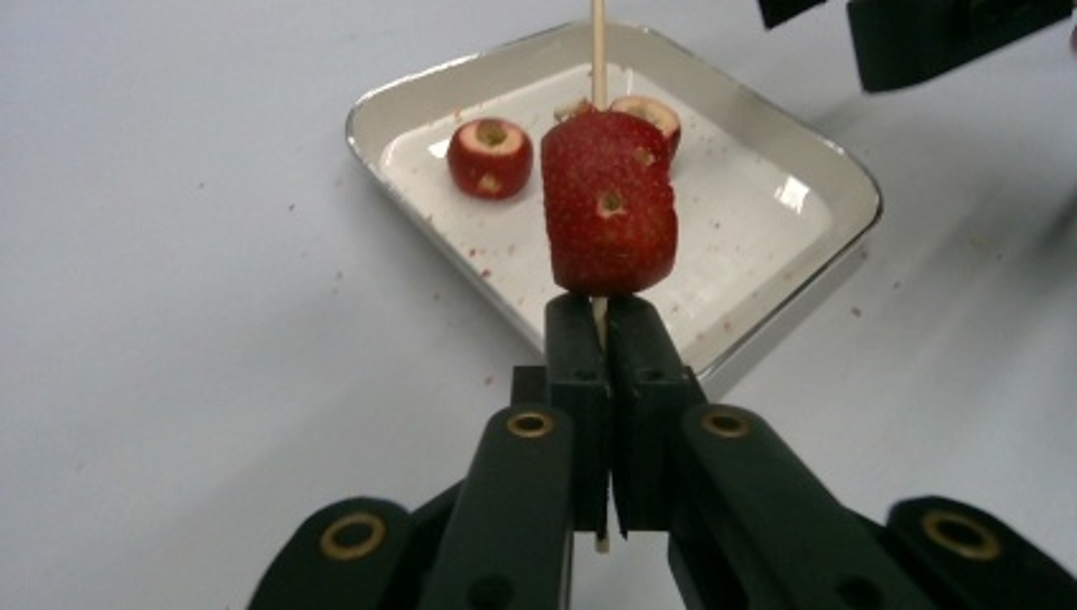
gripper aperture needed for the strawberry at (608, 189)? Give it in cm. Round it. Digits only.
2
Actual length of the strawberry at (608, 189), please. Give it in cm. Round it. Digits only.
3
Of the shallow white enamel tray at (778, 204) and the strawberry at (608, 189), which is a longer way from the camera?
shallow white enamel tray
